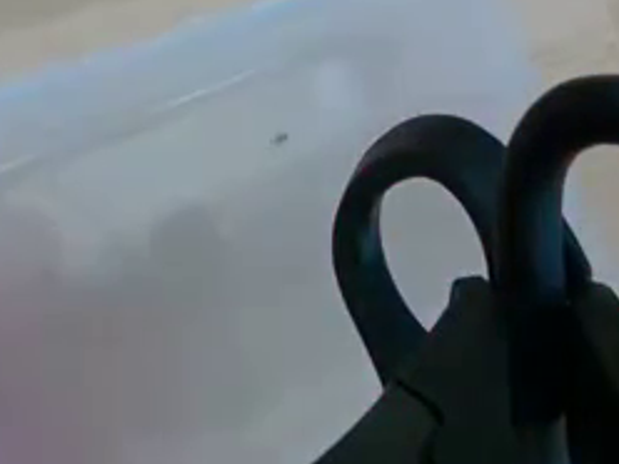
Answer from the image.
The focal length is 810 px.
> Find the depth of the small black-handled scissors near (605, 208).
21.6cm
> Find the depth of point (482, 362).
7.9cm
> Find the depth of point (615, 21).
22.1cm
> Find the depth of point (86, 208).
16.6cm
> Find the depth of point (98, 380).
16.7cm
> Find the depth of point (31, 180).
16.3cm
